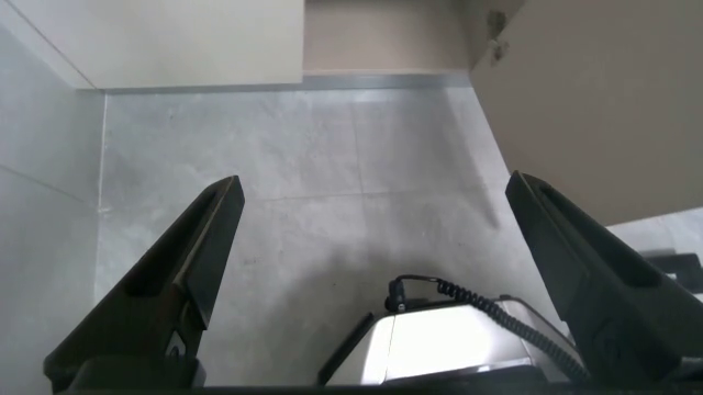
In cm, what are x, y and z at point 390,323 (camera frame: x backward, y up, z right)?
(-50.5, -17.1, 5.6)

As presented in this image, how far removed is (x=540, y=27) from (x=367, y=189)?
0.447m

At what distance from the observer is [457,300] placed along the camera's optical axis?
534mm

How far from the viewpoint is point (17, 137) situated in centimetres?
52.6

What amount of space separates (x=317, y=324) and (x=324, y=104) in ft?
1.638

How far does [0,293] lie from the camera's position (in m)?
0.484

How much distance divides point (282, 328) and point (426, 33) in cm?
70.5

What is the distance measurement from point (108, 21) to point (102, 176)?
33.5 cm

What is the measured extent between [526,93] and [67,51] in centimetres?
78.4

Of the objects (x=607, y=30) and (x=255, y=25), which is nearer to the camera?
(x=607, y=30)

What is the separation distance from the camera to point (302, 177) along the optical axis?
0.811 metres

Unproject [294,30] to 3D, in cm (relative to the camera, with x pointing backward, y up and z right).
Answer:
(-59.5, 28.6, -9.3)

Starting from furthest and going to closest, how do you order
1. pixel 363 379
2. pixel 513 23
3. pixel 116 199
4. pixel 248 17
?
pixel 116 199 > pixel 513 23 > pixel 248 17 > pixel 363 379

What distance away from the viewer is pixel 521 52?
0.638 meters

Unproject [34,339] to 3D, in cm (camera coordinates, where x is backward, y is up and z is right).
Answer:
(-53.7, -21.0, -48.0)

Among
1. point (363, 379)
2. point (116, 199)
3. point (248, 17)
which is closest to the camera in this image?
point (363, 379)

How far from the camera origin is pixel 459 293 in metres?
0.532

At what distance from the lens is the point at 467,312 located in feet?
1.718

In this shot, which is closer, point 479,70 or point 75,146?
point 75,146

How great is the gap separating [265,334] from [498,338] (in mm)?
436

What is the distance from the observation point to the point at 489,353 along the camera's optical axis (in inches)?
20.32

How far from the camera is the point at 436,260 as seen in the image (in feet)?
2.630

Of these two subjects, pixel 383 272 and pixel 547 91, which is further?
pixel 383 272
